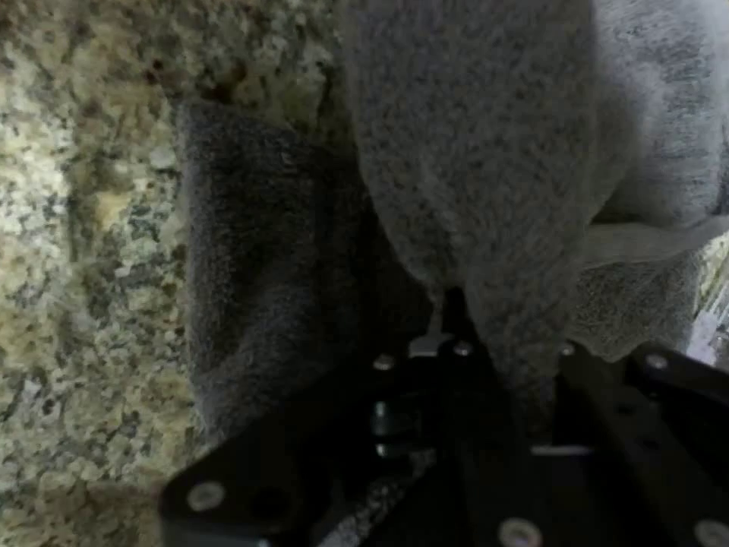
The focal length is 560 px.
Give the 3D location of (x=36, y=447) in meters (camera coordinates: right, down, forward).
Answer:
(-0.140, 0.075, 0.244)

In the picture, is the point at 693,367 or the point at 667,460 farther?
the point at 693,367

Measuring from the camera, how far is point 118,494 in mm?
261

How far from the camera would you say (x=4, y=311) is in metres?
0.225

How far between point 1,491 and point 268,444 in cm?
21.4

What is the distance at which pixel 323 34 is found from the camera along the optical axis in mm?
230

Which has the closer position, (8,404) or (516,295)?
(516,295)

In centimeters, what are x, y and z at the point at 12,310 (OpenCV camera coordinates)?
(-13.9, 1.5, 22.6)

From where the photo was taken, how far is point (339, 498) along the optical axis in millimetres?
107

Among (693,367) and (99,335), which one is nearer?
(693,367)

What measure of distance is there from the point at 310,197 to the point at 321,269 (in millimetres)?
29

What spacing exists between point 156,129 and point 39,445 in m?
0.144

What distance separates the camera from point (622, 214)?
26.0cm

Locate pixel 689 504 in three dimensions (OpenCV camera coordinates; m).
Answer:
(0.043, 0.030, 0.072)

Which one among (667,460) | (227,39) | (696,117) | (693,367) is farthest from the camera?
(696,117)

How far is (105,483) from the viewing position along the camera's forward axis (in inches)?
10.14

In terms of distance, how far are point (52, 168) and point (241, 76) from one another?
80mm

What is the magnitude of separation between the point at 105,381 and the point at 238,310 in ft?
0.270

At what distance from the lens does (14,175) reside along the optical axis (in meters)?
0.212

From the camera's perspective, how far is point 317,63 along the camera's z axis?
0.233 m

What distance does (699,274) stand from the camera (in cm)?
32.3

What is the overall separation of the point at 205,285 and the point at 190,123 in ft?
0.196

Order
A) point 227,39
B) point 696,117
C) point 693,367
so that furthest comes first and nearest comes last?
1. point 696,117
2. point 227,39
3. point 693,367
